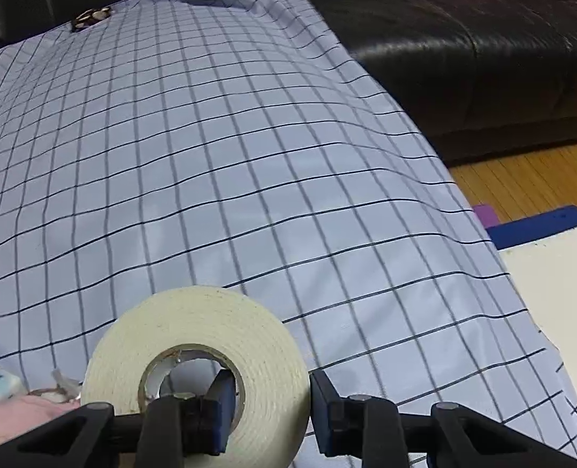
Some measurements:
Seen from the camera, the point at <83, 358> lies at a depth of 28 centimeters.
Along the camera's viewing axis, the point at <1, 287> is 31 centimeters out.
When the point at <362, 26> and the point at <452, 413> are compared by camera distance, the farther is the point at <362, 26>.
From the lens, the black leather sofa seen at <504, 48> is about 61 centimeters away.
